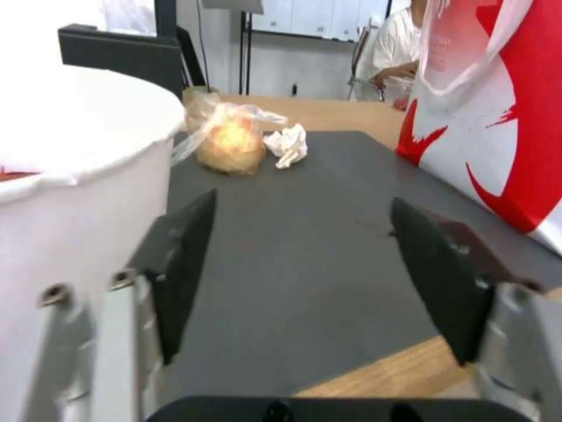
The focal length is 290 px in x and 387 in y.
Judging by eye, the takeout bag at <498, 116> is 33.2 cm from the camera.
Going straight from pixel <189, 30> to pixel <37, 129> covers 276.8 cm.
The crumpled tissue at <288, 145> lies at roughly 40.7 cm from the camera.
